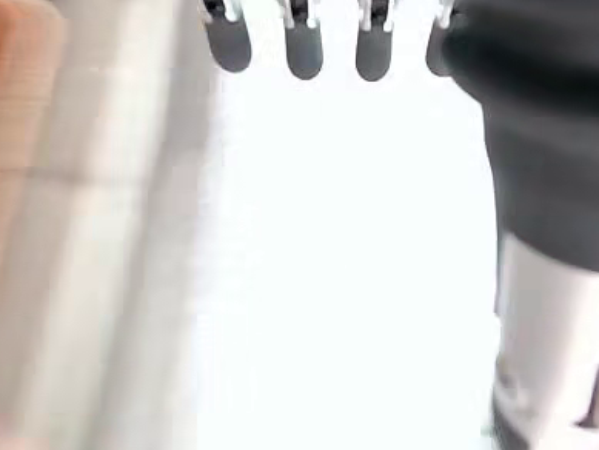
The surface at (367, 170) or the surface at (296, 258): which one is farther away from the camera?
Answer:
The surface at (367, 170)
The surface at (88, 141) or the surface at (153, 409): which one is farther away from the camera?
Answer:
The surface at (88, 141)
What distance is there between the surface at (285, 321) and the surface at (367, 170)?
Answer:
~7.1 inches
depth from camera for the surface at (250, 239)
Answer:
~16.2 inches
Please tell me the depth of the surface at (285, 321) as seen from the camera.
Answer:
~15.6 inches
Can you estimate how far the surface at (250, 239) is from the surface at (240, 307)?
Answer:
~2.3 inches
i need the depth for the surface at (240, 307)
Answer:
~15.5 inches
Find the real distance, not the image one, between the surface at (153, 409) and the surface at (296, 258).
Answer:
~6.3 inches
